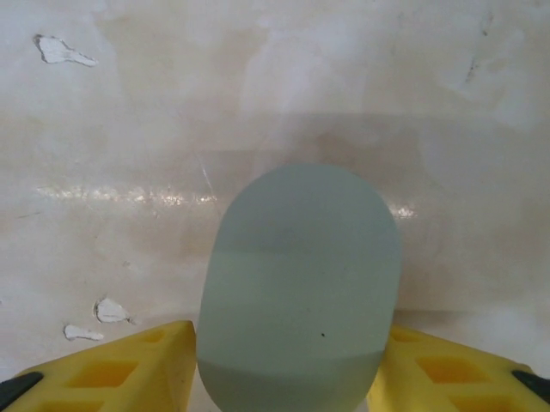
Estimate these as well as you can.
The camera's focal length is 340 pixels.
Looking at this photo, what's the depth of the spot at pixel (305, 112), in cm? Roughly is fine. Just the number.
9
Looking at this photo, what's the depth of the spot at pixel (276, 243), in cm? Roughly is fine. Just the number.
7
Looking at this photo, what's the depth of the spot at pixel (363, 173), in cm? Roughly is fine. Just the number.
9
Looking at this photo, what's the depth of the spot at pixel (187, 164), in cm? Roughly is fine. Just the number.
9
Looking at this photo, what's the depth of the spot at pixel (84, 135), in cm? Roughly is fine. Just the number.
9
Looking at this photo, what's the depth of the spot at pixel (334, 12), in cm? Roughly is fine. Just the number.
9
